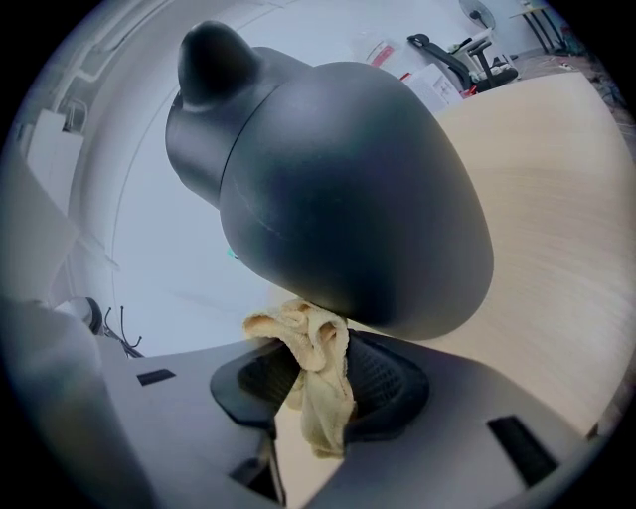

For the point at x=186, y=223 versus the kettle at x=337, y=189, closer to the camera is the kettle at x=337, y=189.
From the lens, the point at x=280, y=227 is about 3.1 inches away.
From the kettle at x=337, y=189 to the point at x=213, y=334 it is 63.3 inches.
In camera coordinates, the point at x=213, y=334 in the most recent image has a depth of 44.0 inches.
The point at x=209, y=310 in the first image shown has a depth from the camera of 41.2 inches.
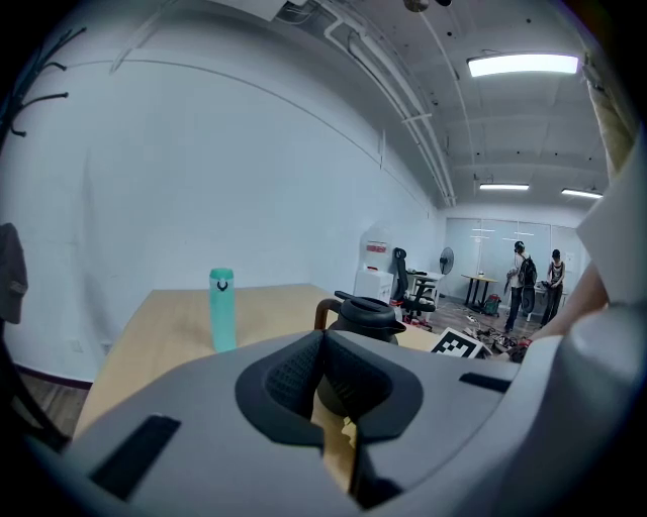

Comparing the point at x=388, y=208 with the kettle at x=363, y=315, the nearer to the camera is the kettle at x=363, y=315.
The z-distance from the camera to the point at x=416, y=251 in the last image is 121.6 inches.
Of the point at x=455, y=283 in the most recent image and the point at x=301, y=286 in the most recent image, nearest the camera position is the point at x=301, y=286 in the most recent image.
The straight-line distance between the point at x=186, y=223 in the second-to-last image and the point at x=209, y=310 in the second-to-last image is 27.8 inches.
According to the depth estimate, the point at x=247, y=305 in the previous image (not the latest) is 42.8 inches from the camera.
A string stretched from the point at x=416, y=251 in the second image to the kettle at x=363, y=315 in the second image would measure 136.7 inches.
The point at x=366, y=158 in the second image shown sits 64.2 inches from the camera.
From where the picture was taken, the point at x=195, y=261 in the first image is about 36.0 inches away.
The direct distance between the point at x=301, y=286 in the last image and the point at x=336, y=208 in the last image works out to 30.4 inches.
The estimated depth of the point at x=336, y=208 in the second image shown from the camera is 54.5 inches.
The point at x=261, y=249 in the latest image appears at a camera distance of 38.2 inches.
